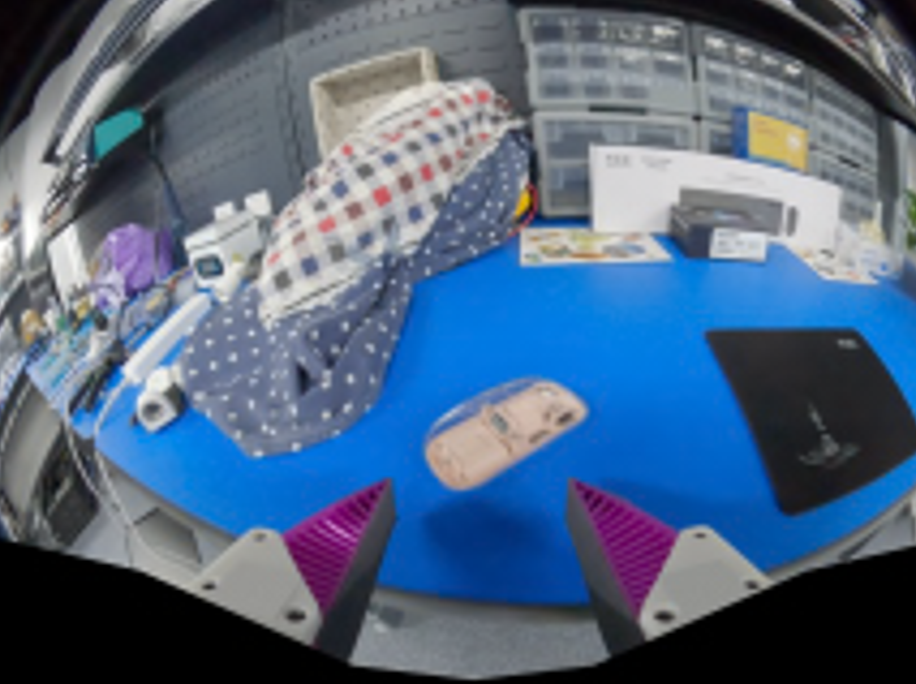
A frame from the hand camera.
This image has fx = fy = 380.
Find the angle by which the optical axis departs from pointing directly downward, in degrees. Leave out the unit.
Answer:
57
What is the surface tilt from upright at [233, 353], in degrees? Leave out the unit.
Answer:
49
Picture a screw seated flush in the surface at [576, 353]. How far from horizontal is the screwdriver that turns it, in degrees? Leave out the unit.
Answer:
90
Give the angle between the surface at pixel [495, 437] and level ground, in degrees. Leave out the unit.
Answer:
8
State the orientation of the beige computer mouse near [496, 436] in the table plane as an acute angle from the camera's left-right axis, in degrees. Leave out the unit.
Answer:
30
